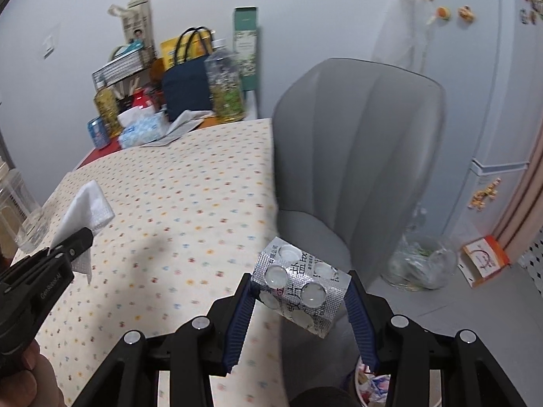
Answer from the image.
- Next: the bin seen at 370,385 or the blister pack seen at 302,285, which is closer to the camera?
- The blister pack.
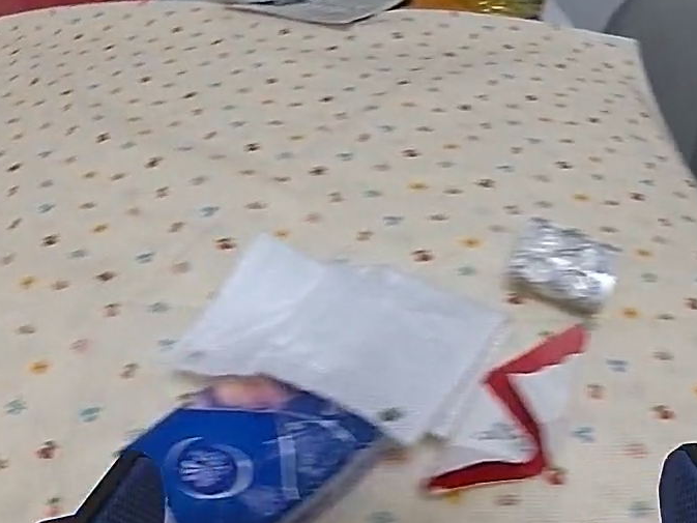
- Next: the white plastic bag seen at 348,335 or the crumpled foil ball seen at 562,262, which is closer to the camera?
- The white plastic bag.
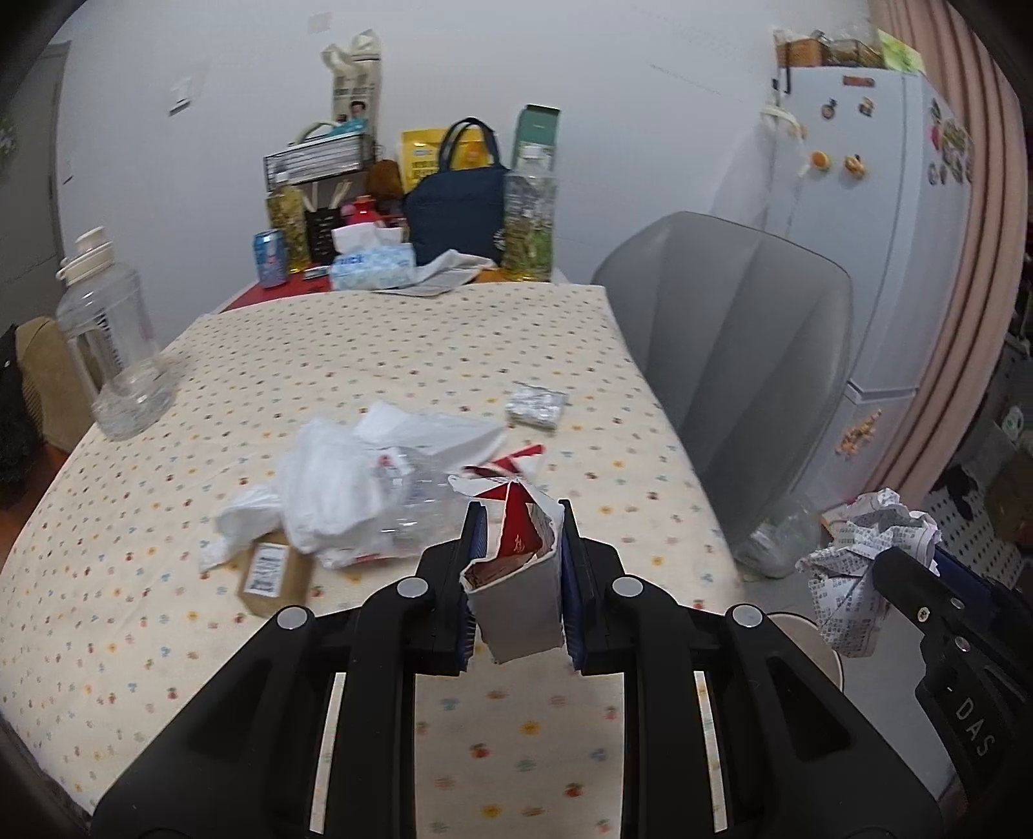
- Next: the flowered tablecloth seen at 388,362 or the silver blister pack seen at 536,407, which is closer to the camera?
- The silver blister pack.
